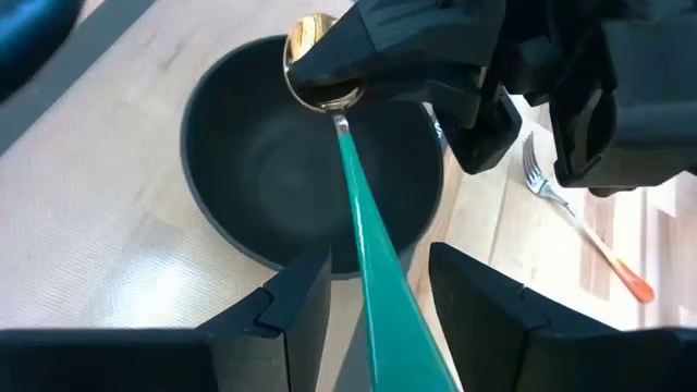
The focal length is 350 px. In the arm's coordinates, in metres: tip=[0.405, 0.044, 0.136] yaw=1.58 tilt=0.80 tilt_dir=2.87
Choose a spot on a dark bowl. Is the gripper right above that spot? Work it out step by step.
Dark bowl: pixel (234, 163)
Where the gripper would land: (308, 311)
Gap right in the picture ≈ -0.058 m
Gap up in the picture ≈ 0.087 m
Picture right, in the arm's axes = (cos(yaw), sin(yaw)) = (cos(1.58), sin(1.58)) = (-0.009, 1.000)
Picture up, in the arm's axes = (-sin(yaw), cos(yaw)) = (-1.000, -0.009)
Move = gap right × picture right + gap up × picture up = -0.058 × (-0.009, 1.000) + 0.087 × (-1.000, -0.009) = (-0.086, -0.059) m
Goal = tip + move = (0.405, 0.044) + (-0.086, -0.059) = (0.319, -0.015) m
Distance to move = √((-0.086)² + (-0.059)²) = 0.104 m
Lined up (within 0.02 m)? 0.104 ≥ 0.02, so no
